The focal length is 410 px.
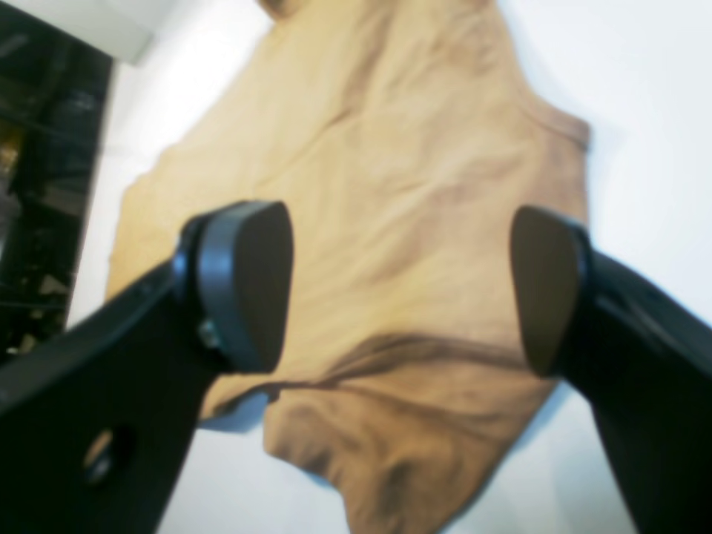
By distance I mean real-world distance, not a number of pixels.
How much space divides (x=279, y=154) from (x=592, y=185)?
26.1cm

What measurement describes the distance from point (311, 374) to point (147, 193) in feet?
1.47

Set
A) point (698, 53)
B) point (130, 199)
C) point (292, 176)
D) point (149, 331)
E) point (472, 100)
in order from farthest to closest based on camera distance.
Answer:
1. point (130, 199)
2. point (292, 176)
3. point (472, 100)
4. point (698, 53)
5. point (149, 331)

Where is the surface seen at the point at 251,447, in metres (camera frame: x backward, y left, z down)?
(-0.287, 0.070, 0.124)

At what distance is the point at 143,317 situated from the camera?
0.07m

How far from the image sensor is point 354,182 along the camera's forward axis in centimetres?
27.2

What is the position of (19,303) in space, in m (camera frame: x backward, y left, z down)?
(-0.912, 0.691, 0.076)

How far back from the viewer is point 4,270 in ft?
2.99

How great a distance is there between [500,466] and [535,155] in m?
0.14

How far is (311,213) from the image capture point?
30.0cm

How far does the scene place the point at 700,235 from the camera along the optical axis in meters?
0.14

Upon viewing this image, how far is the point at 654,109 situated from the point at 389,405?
0.596ft

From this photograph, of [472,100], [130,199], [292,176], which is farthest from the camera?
[130,199]

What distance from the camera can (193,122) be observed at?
54.2cm

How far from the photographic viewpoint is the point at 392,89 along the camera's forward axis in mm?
272

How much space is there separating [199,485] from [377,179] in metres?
0.26

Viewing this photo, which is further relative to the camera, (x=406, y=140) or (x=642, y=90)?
(x=406, y=140)

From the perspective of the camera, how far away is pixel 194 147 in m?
0.51

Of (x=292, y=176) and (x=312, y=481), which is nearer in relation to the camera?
(x=312, y=481)

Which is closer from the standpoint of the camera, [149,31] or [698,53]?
[698,53]

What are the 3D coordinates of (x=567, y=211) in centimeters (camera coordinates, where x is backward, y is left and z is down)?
(-17.0, -9.3, -2.4)

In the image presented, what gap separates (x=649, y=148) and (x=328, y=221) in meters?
0.19

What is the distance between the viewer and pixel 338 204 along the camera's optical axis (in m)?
0.28
